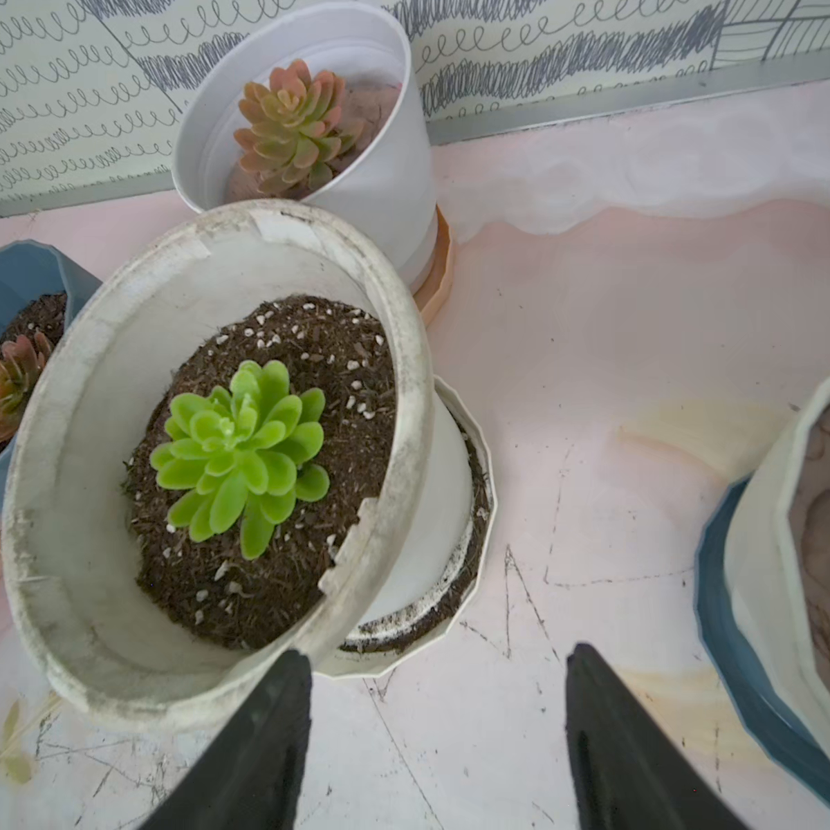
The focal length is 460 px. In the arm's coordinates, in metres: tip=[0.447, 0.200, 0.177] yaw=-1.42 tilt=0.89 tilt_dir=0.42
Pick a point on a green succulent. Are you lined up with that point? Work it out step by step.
Green succulent: pixel (241, 452)
Spot straight below the gripper: (528, 634)
Offset right in the image ≈ -0.081 m
Offset up in the image ≈ 0.058 m
Image right, in the arm's axes = (cos(yaw), sin(yaw)) = (cos(-1.42), sin(-1.42)) = (0.150, -0.989)
Image up, in the arm's axes = (-sin(yaw), cos(yaw)) = (0.989, 0.150)
Move = offset right × image right + offset up × image up = -0.081 × (0.150, -0.989) + 0.058 × (0.989, 0.150) = (0.045, 0.089) m
Goal = tip + move = (0.447, 0.200) + (0.045, 0.089) = (0.492, 0.289) m
Distance to move = √(0.045² + 0.089²) = 0.100 m
Lined up (within 0.02 m)? 0.100 ≥ 0.02, so no
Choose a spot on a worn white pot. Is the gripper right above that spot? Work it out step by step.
Worn white pot: pixel (76, 575)
Spot straight below the gripper: (528, 634)
Offset right in the image ≈ -0.148 m
Offset up in the image ≈ 0.020 m
Image right, in the arm's axes = (cos(yaw), sin(yaw)) = (cos(-1.42), sin(-1.42)) = (0.150, -0.989)
Image up, in the arm's axes = (-sin(yaw), cos(yaw)) = (0.989, 0.150)
Move = offset right × image right + offset up × image up = -0.148 × (0.150, -0.989) + 0.020 × (0.989, 0.150) = (-0.002, 0.149) m
Goal = tip + move = (0.447, 0.200) + (-0.002, 0.149) = (0.445, 0.349) m
Distance to move = √((-0.002)² + 0.149²) = 0.149 m
Lined up (within 0.02 m)? 0.149 ≥ 0.02, so no
